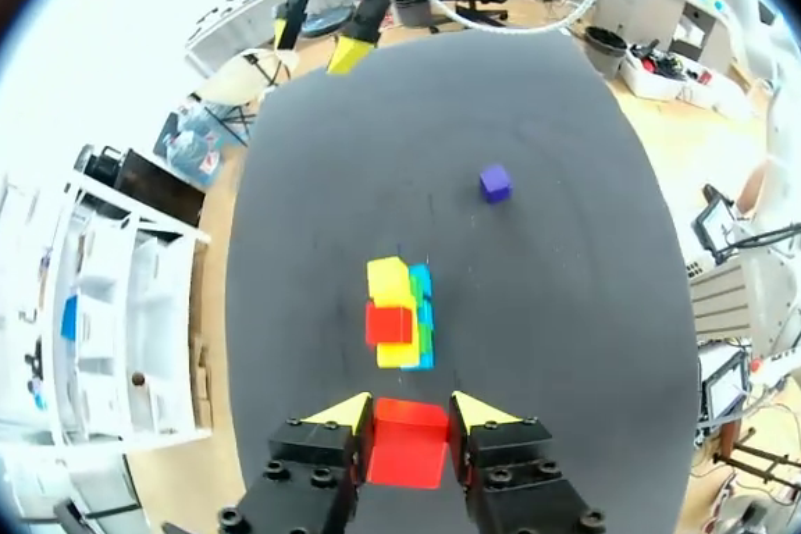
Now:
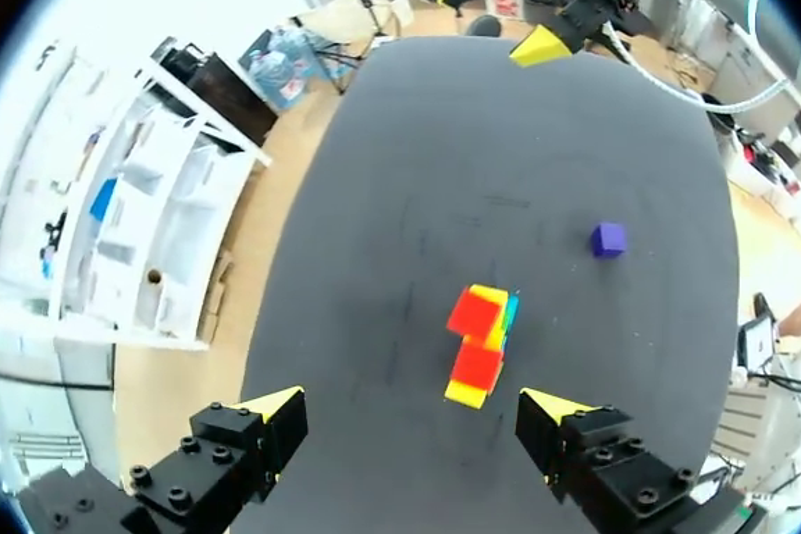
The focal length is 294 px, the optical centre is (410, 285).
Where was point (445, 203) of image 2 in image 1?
[345, 212]
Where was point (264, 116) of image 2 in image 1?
[192, 196]
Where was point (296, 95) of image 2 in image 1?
[215, 167]
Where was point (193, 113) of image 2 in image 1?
[127, 212]
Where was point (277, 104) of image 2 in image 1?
[201, 182]
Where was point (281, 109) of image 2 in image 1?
[205, 185]
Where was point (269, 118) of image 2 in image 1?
[197, 198]
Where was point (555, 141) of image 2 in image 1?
[426, 122]
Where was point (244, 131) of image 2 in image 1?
[177, 216]
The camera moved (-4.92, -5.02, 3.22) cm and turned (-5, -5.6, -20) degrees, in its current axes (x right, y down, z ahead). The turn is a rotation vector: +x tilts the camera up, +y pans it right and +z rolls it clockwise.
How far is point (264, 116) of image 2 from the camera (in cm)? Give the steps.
Same point in image 1: (192, 196)
Lens distortion: too large to triangulate
Depth ≈ 140.6 cm
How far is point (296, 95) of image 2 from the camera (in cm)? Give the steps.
Same point in image 1: (215, 167)
Lens distortion: too large to triangulate
Depth ≈ 144.4 cm
